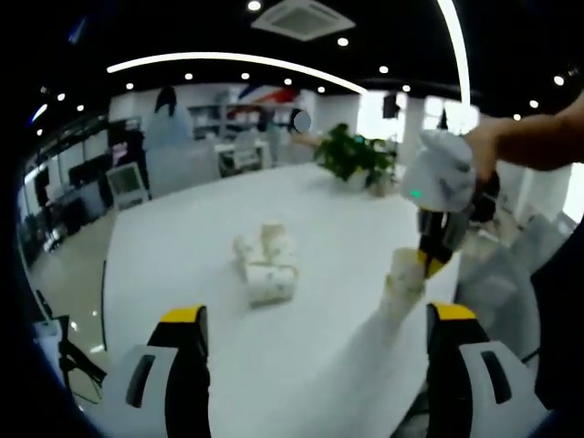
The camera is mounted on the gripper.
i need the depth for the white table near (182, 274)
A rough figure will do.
~368 millimeters.

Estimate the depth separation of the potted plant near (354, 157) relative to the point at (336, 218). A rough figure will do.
~148 millimeters.

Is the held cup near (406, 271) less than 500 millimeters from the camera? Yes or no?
Yes.

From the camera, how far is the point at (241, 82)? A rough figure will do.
~4035 millimeters.

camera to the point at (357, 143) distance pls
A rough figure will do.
~816 millimeters.

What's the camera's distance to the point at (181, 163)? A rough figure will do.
~868 millimeters.

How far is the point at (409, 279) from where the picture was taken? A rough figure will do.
~245 millimeters.

